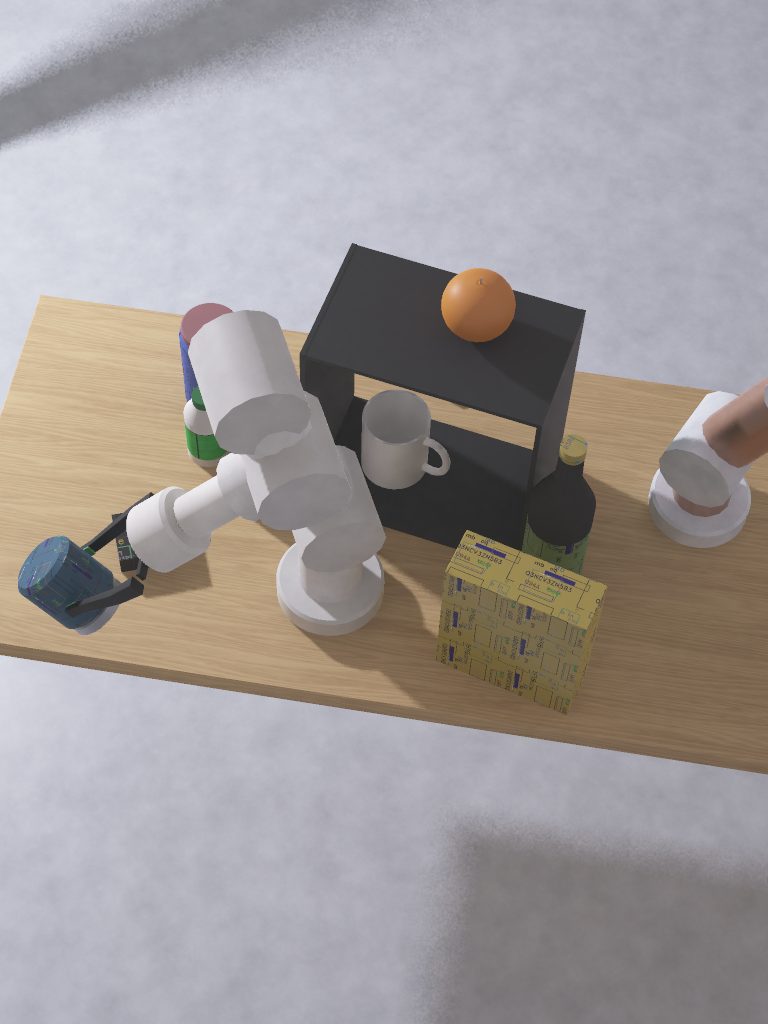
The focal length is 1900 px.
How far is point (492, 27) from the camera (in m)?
3.83
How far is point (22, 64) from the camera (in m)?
3.75
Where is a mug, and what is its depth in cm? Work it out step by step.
Location: (398, 440)
Edges: (381, 392), (413, 483)
Size in pixels = √((413 - 381)² + (483 - 392)²) = 96 px
Real size ≈ 12.4 cm
Depth = focal length × real size / size in pixels = 1900 × 12.4 / 96 = 245.4 cm
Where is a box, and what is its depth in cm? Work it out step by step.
Location: (518, 621)
Edges: (443, 593), (590, 652)
Size in pixels = √((590 - 443)² + (652 - 593)²) = 158 px
Real size ≈ 18.3 cm
Depth = focal length × real size / size in pixels = 1900 × 18.3 / 158 = 220.1 cm
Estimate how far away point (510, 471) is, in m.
2.43
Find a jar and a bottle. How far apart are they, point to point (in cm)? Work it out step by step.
Jar: at (66, 583), depth ≈ 210.3 cm
Bottle: at (562, 510), depth ≈ 216.0 cm
Gap in the image plane ≈ 56.0 cm
Depth gap = 216.0 - 210.3 = 5.7 cm
Distance = √(gap in the image plane² + depth gap²) = √(56.0² + 5.7²) = 56.3 cm
